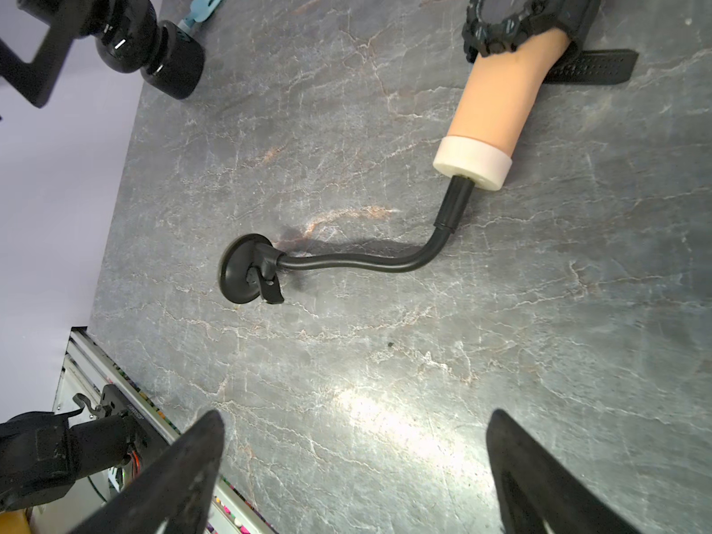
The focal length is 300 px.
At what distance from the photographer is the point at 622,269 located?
178 mm

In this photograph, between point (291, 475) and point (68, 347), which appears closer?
point (291, 475)

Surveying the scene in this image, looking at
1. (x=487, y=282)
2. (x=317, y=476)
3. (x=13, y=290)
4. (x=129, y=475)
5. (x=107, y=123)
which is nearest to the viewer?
(x=487, y=282)

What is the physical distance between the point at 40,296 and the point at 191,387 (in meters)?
0.419

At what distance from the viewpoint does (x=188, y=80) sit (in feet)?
1.438

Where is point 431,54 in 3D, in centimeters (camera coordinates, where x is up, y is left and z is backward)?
(17.0, -6.5, -25.3)

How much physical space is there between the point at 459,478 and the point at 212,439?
18.8 centimetres

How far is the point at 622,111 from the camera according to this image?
185 mm

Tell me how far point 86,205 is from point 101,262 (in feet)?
0.356

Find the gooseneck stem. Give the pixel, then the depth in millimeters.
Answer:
(362, 262), 248 millimeters

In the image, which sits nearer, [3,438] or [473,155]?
[473,155]

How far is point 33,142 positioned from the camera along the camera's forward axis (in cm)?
49.7

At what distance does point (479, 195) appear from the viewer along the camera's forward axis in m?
0.222

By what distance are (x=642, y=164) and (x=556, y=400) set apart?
0.141m

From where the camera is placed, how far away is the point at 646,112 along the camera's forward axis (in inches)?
7.04

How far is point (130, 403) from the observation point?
44.0cm

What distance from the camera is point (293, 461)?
0.933 ft

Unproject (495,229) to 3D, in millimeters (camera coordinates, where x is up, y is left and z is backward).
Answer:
(25, -100, -215)
